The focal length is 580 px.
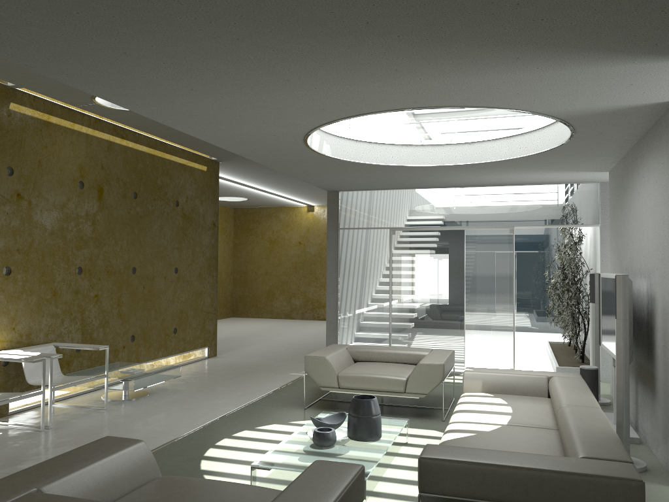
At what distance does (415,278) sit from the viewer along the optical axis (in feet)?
28.0

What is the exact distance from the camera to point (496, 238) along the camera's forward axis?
27.0 feet

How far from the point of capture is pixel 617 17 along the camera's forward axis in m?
2.75

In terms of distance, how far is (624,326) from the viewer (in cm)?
443

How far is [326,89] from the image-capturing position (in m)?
3.90

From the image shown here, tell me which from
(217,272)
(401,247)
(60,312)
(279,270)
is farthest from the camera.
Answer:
(279,270)

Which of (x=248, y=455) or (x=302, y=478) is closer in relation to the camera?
(x=302, y=478)

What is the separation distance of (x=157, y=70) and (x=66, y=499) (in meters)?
2.42

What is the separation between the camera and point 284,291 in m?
16.9

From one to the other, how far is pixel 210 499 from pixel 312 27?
2.32 m

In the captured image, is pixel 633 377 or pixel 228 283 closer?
pixel 633 377

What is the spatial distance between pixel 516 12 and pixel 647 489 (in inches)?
130

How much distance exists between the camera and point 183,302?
29.0 feet

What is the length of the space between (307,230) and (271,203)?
51.9 inches

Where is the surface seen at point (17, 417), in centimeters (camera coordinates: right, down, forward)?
(-314, 165, 575)

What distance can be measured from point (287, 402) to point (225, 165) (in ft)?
16.7

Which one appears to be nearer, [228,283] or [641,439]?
[641,439]

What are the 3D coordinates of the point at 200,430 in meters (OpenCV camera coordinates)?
(-1.24, 1.65, 5.34)

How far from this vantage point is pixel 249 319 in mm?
16813

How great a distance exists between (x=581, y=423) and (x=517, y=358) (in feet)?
21.5

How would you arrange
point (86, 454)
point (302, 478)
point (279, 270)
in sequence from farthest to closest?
point (279, 270)
point (86, 454)
point (302, 478)

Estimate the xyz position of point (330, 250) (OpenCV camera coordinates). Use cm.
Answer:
(-7, -1, 901)

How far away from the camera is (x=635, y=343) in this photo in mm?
5506
